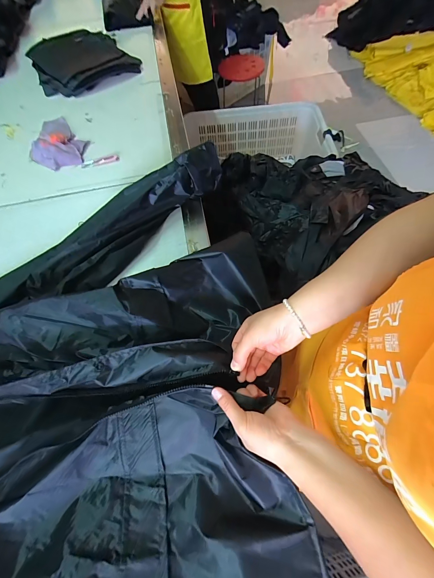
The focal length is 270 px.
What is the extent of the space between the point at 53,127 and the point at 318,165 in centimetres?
93.9

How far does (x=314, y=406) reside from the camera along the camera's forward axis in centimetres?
37.7

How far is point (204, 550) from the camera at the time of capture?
1.101 ft

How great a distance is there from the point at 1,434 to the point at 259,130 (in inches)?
70.37

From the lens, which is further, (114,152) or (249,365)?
(114,152)

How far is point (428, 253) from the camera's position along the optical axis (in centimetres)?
27.6

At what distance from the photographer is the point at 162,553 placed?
337 mm

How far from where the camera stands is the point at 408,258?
287 mm

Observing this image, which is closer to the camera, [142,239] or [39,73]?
[142,239]

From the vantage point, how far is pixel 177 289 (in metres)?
0.47

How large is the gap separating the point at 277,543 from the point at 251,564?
0.04m

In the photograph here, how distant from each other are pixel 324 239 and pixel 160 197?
52.6cm

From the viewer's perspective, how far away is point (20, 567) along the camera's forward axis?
33.8 centimetres

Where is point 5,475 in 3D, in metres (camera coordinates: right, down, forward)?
(-0.293, 0.259, 0.370)

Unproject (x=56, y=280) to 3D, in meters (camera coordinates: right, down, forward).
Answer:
(-0.326, -0.018, 0.540)

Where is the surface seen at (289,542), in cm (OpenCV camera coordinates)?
(9.0, 31.3, 33.0)

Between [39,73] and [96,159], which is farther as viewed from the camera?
[39,73]

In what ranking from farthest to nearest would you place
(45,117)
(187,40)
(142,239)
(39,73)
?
(187,40), (39,73), (45,117), (142,239)

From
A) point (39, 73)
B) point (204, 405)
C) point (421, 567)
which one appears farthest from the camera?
point (39, 73)

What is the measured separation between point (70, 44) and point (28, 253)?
3.276ft

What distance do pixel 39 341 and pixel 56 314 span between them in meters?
0.05

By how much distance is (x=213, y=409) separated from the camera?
0.35 m

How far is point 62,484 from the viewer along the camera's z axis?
1.247 feet
